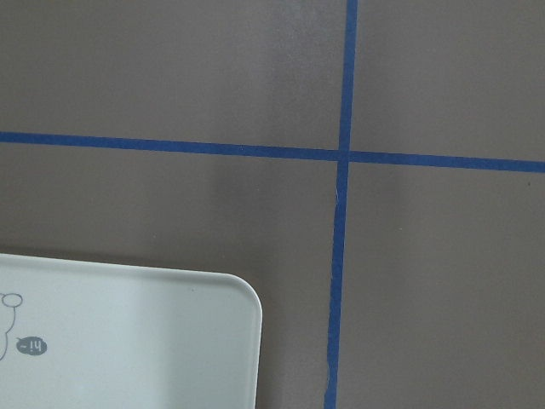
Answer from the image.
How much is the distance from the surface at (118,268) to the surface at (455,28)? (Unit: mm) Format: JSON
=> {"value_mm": 380}
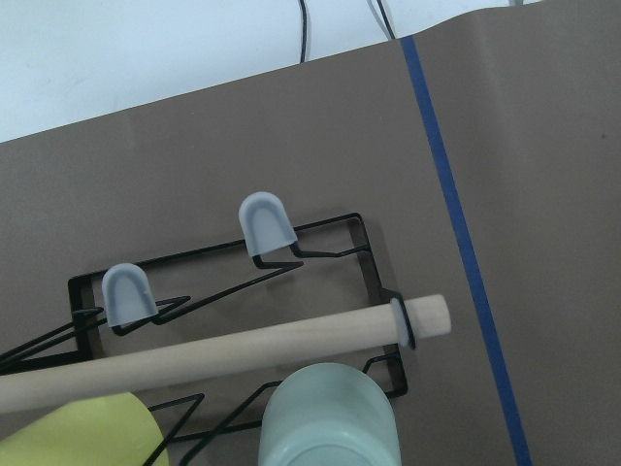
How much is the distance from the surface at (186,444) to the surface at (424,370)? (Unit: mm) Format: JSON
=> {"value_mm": 183}
